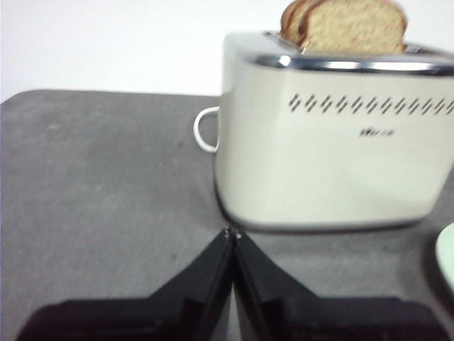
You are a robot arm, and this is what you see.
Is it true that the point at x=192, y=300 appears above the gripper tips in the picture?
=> no
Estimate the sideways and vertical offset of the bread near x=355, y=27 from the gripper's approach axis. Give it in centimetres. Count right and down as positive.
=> [10.8, -9.0]
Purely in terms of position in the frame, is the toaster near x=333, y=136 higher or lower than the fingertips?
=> higher
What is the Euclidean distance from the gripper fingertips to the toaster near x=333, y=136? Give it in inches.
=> 7.2
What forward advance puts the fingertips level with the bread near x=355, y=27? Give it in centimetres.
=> 19.5
